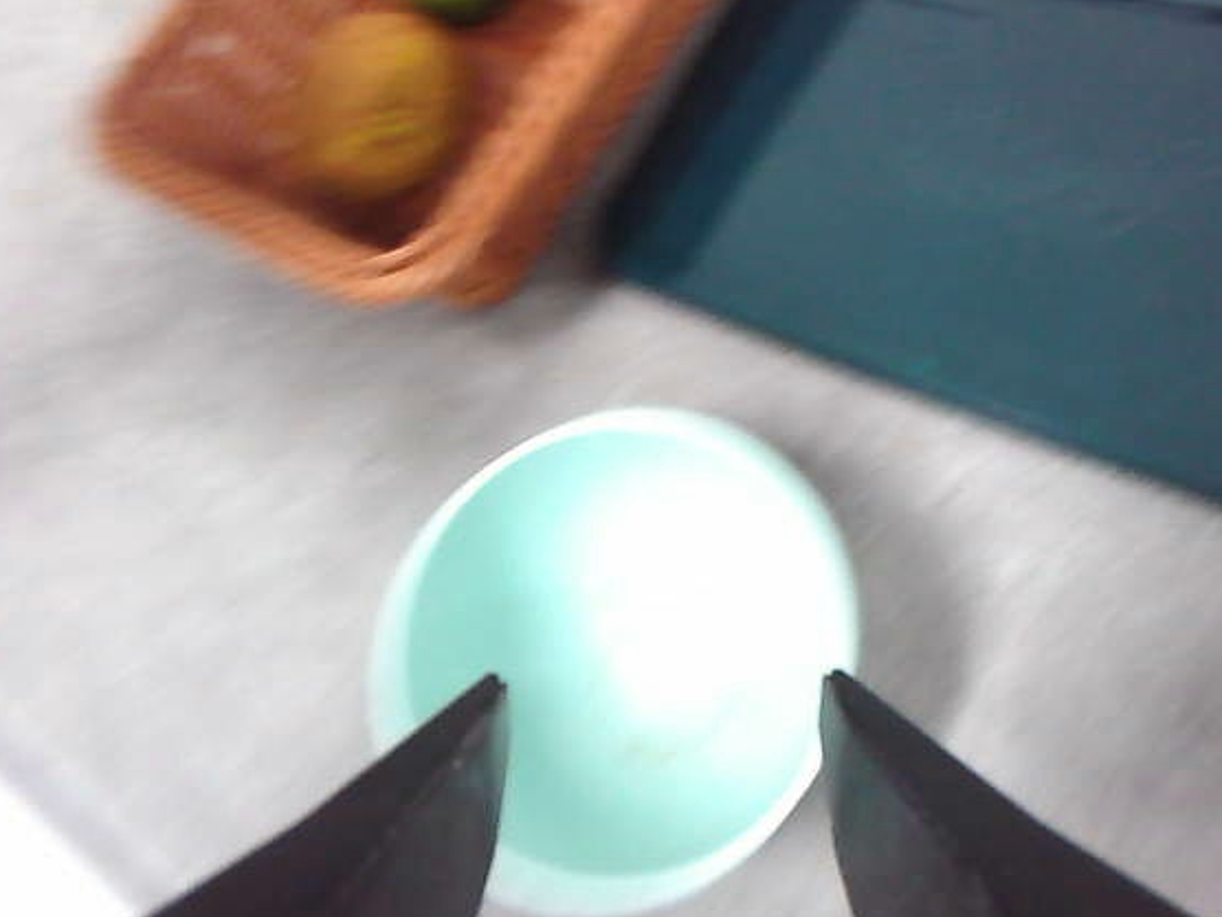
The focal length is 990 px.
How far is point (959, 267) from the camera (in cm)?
30.3
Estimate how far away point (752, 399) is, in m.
0.312
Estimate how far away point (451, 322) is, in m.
0.361
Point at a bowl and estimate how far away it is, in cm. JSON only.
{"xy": [618, 647], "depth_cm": 29.5}
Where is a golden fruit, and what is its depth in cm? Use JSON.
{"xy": [383, 97], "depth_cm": 35.3}
